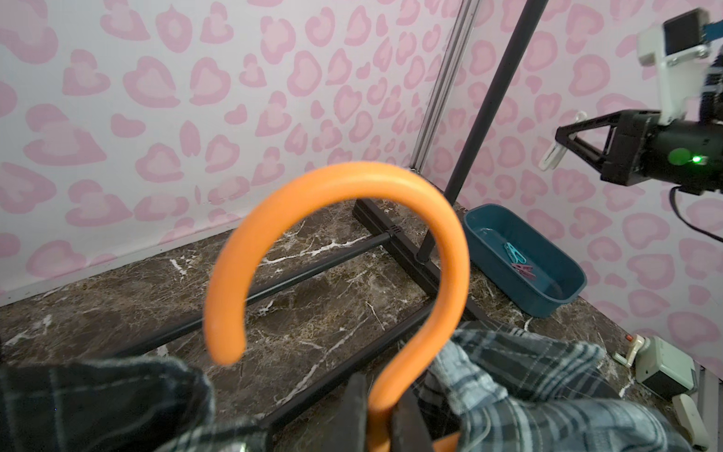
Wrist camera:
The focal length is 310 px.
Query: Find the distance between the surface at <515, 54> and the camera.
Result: I'd estimate 35.2 cm.
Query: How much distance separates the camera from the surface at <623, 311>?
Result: Close to 66.1 cm.
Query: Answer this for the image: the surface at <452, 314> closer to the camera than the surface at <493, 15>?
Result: yep
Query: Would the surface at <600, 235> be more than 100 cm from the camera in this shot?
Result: nope
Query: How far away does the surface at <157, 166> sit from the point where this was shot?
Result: It's roughly 47.5 cm from the lens.
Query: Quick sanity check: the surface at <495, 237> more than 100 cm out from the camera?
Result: nope
